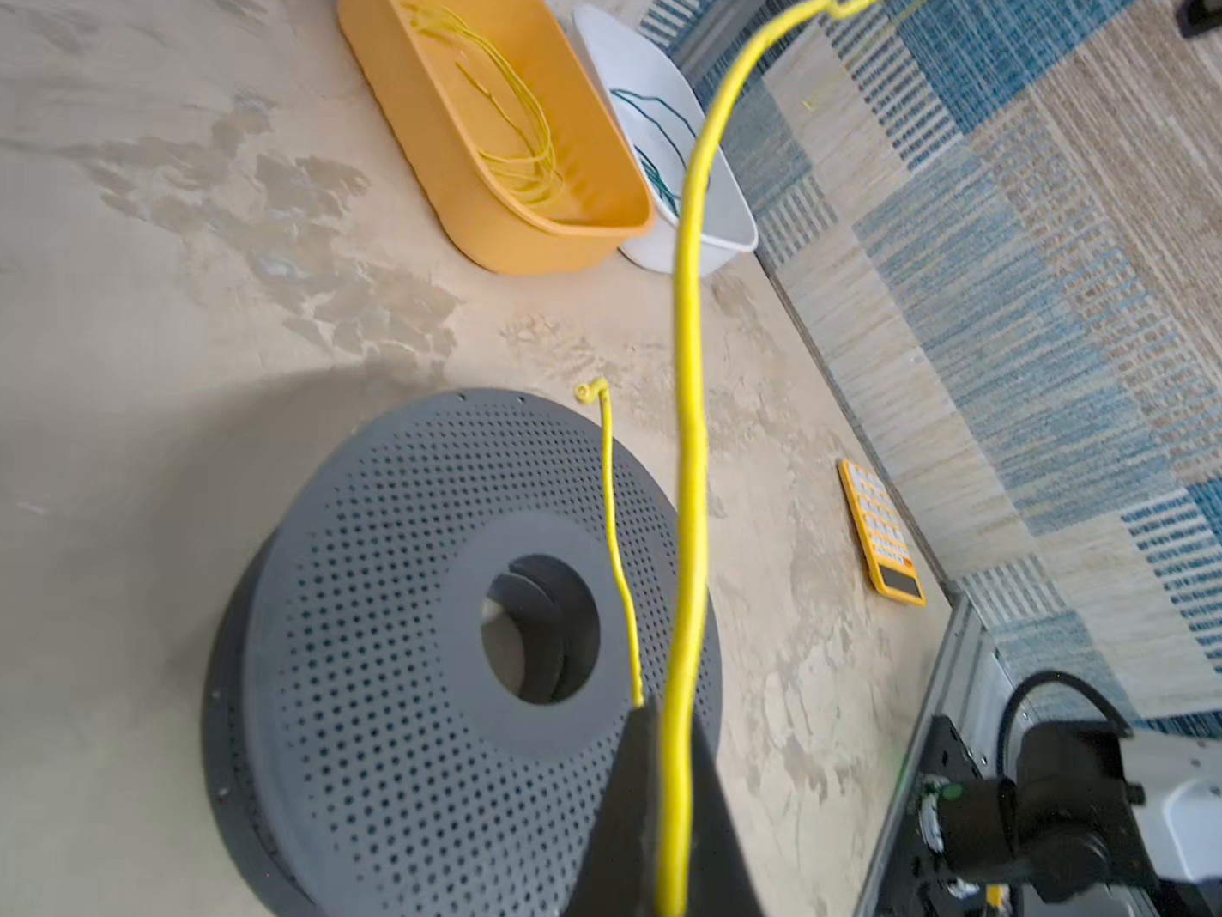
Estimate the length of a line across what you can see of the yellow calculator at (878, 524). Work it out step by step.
Physical size: about 13.9 cm
Edge pixels: (862, 468), (901, 601)
Size in the image = sqrt((901 - 862)^2 + (601 - 468)^2) = 139 px
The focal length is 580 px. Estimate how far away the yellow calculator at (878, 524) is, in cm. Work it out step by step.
Distance = focal length * physical size / size in the image = 580 * 13.9 / 139 = 58.0 cm
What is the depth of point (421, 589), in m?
0.20
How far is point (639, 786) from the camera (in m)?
0.07
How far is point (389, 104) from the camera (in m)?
0.37
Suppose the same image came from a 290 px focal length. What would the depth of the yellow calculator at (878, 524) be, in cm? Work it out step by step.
Distance = focal length * physical size / size in the image = 290 * 13.9 / 139 = 29.0 cm
